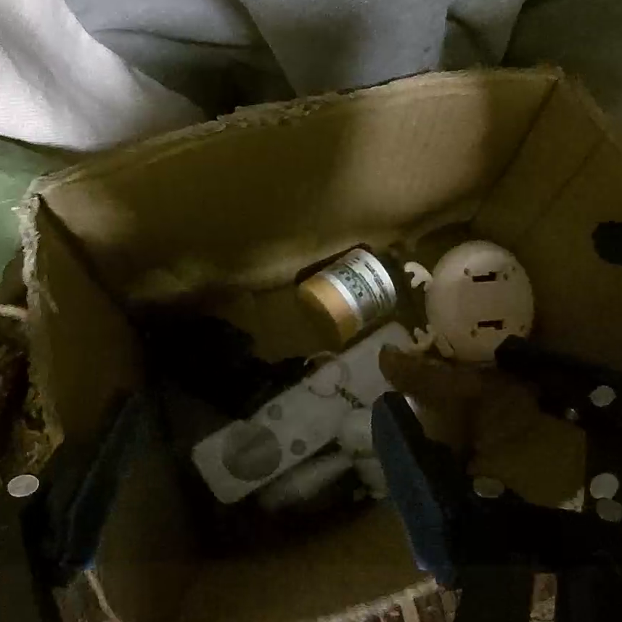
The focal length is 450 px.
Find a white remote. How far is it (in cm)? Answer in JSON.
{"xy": [242, 456], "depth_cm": 20.8}
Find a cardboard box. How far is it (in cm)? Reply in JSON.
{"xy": [214, 210], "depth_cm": 17.7}
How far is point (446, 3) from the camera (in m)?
0.13
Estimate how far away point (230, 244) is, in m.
0.20
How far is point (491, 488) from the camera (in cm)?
7.0
